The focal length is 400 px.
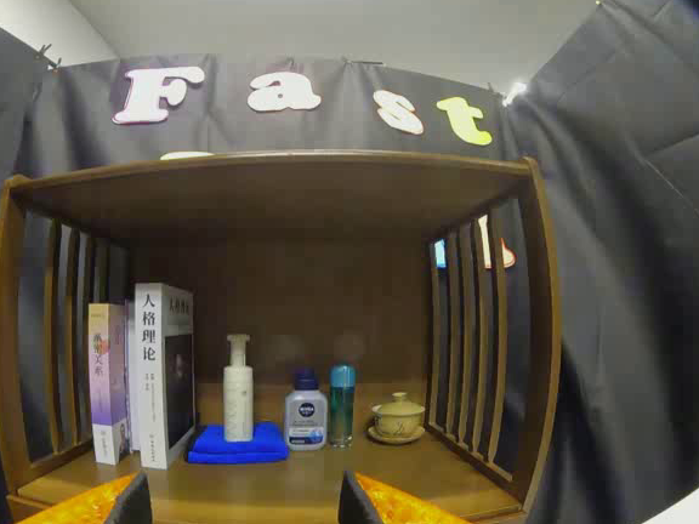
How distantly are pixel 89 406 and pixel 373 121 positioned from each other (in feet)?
4.161

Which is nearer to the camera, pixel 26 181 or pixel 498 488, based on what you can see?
pixel 26 181

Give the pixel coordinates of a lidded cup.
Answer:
(398, 417)

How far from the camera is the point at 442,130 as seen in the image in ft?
4.688

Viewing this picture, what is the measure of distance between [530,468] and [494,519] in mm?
69

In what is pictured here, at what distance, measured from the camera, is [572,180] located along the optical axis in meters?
1.320

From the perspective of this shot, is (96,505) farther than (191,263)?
No

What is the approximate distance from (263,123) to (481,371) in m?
1.054

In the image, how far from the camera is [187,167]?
1.136 feet

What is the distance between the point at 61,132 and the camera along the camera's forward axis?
94.9 centimetres

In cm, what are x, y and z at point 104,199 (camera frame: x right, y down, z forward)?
(-26.7, -9.2, 38.4)

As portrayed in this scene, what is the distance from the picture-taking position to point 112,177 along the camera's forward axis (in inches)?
13.20

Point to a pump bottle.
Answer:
(238,389)

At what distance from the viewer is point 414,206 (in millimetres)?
514

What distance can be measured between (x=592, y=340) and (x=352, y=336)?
847mm

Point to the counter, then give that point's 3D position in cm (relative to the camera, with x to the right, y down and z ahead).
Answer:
(272,495), at (-7.1, 28.6, 35.3)

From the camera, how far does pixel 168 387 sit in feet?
1.418

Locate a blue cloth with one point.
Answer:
[220, 450]

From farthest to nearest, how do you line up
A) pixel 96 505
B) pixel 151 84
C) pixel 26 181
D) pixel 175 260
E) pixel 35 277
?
pixel 151 84 → pixel 35 277 → pixel 175 260 → pixel 26 181 → pixel 96 505

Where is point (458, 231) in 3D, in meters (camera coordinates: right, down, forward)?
(0.168, -0.058, 0.597)

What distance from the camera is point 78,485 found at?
29.3 cm
